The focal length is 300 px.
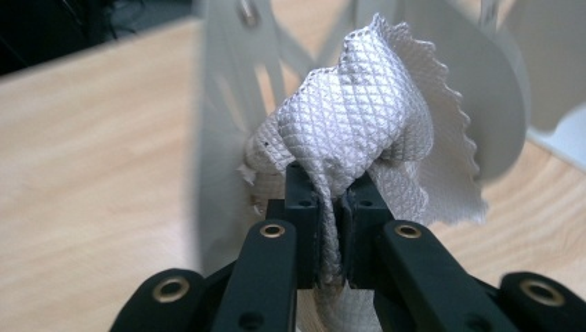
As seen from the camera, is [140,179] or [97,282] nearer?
[97,282]

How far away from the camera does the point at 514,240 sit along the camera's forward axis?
0.22 m

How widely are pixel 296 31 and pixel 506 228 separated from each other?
0.29 metres

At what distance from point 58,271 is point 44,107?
0.661 feet

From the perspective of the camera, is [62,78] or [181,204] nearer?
[181,204]

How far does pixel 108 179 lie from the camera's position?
280 millimetres

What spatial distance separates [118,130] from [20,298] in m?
0.16

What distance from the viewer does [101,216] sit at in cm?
26.2

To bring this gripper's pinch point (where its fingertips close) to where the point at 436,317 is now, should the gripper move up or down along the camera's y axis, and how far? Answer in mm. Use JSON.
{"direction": "down", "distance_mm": 17}

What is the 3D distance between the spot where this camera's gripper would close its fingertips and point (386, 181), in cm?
2.6

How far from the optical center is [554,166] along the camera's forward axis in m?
0.24

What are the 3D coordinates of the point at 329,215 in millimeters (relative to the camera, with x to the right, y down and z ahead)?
(11, 14, 89)

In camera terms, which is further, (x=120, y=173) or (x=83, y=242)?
(x=120, y=173)

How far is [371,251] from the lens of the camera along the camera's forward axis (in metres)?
0.08

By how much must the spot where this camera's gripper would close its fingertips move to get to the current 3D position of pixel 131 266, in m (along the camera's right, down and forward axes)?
(-0.138, 0.072, 0.124)

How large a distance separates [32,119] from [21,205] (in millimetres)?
109

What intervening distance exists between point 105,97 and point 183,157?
5.34 inches

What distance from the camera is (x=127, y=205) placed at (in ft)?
0.87

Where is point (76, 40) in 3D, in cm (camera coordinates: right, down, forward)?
(-86.8, -50.3, 119.2)

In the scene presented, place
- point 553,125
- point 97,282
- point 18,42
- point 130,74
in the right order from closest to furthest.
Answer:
point 97,282
point 553,125
point 130,74
point 18,42

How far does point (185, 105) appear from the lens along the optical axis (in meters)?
0.32

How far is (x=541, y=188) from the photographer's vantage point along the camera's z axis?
0.24m

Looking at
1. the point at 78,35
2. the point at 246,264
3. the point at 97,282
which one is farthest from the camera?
the point at 78,35

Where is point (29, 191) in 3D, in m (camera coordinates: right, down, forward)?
(-0.250, 0.024, 0.282)

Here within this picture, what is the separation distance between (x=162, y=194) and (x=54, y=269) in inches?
3.96

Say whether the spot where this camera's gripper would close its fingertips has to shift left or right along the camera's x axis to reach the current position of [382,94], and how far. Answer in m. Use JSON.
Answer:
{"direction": "right", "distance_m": 0.018}

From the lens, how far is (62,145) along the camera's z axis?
1.003ft
